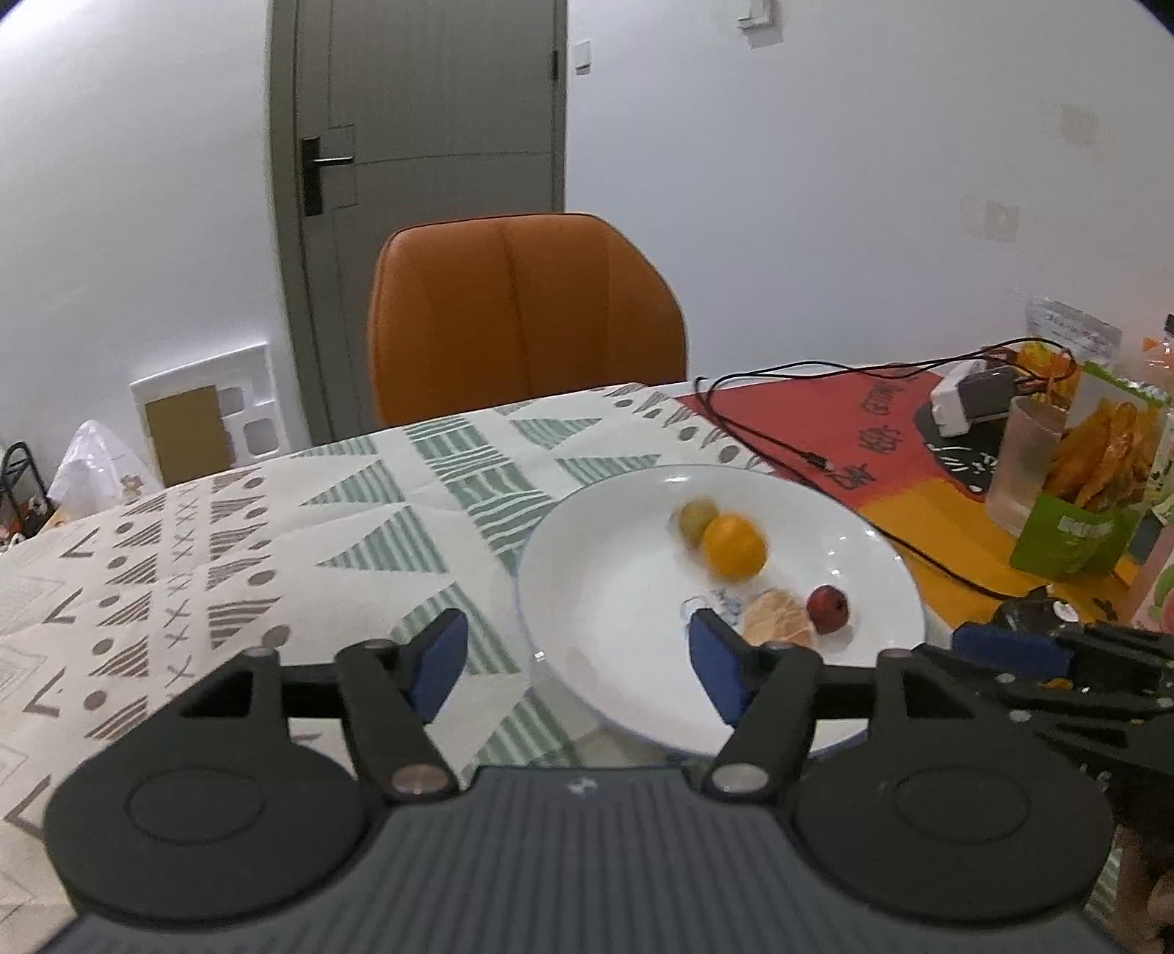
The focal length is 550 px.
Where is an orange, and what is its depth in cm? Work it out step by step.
Location: (731, 541)
Edges: (718, 516), (749, 578)
Span in the image = sqrt((749 - 718)^2 + (578 - 516)^2) = 69 px
Physical span ≈ 3.9 cm
Distance = focal length * physical span / span in the image = 550 * 3.9 / 69 = 31.1 cm
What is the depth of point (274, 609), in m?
0.269
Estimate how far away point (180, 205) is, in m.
1.046
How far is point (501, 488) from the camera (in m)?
0.380
